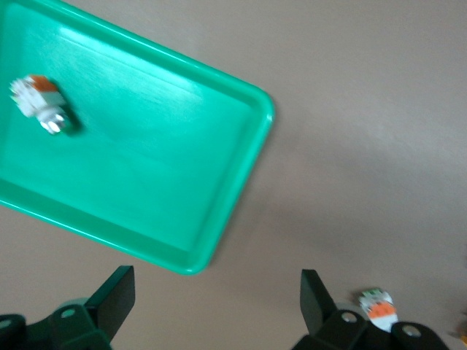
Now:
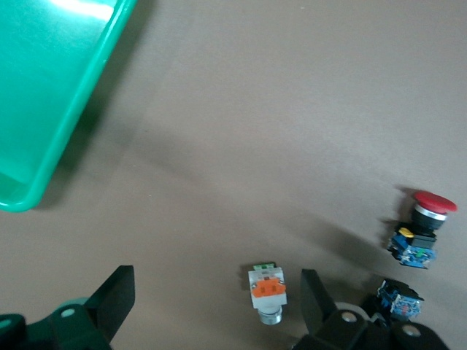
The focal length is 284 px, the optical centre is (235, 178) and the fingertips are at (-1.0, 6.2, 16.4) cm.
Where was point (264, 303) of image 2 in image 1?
[379, 322]
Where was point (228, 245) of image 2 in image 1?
[340, 278]
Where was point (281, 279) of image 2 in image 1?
[390, 303]
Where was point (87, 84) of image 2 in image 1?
[243, 179]
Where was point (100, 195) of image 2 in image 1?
[242, 253]
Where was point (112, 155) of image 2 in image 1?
[248, 223]
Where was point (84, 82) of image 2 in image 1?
[240, 176]
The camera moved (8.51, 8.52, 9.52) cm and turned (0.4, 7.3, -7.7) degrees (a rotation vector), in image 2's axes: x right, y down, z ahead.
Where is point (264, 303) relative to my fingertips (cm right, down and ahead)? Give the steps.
Match in image 1: (379, 322)
Lens distortion: small
Without the rotation = (379, 322) rotated by (-0.4, -7.3, 7.7) degrees = (317, 332)
Parallax in x = 317 - 264 = 53 px
Pixels from centre = 317 - 235 = 82 px
Depth = (focal length · move right - pixels from centre · move ahead) / parallax = (284 · 8.51 - 82 · 9.52) / 53 = (2416.84 - 780.64) / 53 = 1636.2 / 53 = 30.9 cm
Right of the camera ≈ 3.1 cm
Down from the camera ≈ 13.8 cm
Offset = (right, down, depth) - fingertips = (3.1, 13.8, 30.9) - (-1.0, 6.2, 16.4) = (4.1, 7.6, 14.5) cm
Is that point where the fingertips would close? no
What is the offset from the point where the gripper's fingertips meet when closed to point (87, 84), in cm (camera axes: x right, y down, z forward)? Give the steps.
Match in image 1: (243, 179)
Lens distortion: small
Without the rotation = (243, 179) rotated by (-0.4, -7.3, 7.7) degrees = (206, 180)
Parallax in x = 206 - 87 = 119 px
Pixels from centre = 206 - 235 = -29 px
Depth = (focal length · move right - pixels from centre · move ahead) / parallax = (284 · 8.51 - (-29) · 9.52) / 119 = (2416.84 - (-276.08)) / 119 = 2692.92 / 119 = 22.6 cm
Right of the camera ≈ -11.9 cm
Down from the camera ≈ -7.6 cm
Offset = (right, down, depth) - fingertips = (-11.9, -7.6, 22.6) - (-1.0, 6.2, 16.4) = (-10.9, -13.8, 6.2) cm
Is that point where the fingertips would close? no
